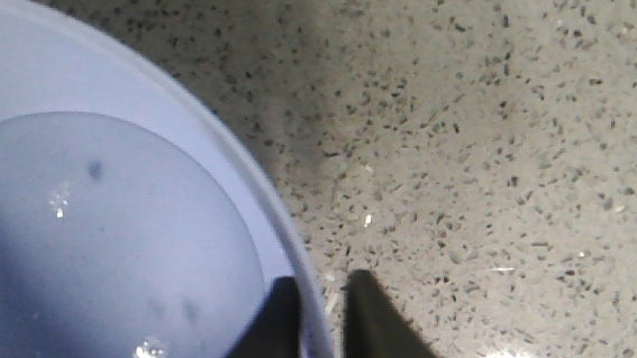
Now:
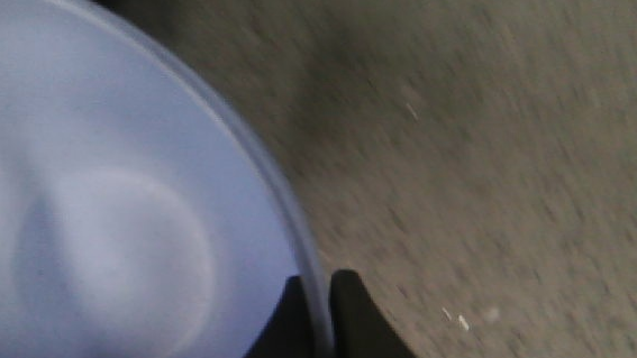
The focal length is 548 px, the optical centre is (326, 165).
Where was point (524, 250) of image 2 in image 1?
[427, 92]
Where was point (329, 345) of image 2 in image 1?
on the gripper
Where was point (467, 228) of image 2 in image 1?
[341, 76]
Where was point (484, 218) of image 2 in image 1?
[363, 56]
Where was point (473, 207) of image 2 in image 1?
[344, 42]
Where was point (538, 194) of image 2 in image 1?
[436, 3]
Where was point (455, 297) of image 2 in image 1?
[341, 181]
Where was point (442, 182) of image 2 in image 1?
[291, 14]
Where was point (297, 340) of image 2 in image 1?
on the gripper
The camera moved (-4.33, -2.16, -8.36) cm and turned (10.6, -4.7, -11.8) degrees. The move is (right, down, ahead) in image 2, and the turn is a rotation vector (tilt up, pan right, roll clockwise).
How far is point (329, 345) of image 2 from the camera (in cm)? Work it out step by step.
Match in image 1: it moves with the camera, so can't triangulate
Depth by eye ≈ 10.3 cm
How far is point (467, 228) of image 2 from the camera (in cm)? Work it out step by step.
Match in image 1: (341, 76)
Lens distortion: small
Corrected for the turn = (341, 76) rotated by (-10.6, 4.7, 11.8) degrees = (393, 187)
Shift in x = 393 - 467 = -74 px
Pixels from centre = 393 - 326 = 67 px
Depth = (focal length · move right - pixels from centre · move ahead) / shift = (548 · (-4.33) - 67 · (-8.36)) / (-74) = (-2372.84 - (-560.12)) / (-74) = -1812.72 / (-74) = 24.5 cm
